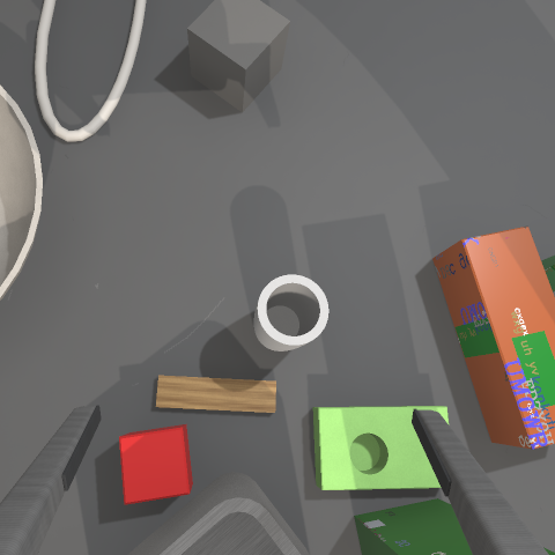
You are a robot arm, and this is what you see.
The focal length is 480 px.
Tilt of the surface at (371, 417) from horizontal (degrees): 0 degrees
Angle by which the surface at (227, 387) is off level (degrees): 0 degrees
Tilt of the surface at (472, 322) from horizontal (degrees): 90 degrees
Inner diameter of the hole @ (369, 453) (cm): 2 centimeters
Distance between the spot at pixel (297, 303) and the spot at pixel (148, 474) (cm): 11 centimeters
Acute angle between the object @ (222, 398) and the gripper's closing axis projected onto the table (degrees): 2 degrees
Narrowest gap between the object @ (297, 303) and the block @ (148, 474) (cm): 6 centimeters
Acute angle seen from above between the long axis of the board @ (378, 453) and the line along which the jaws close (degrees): 1 degree
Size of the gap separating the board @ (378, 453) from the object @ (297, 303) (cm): 3 centimeters
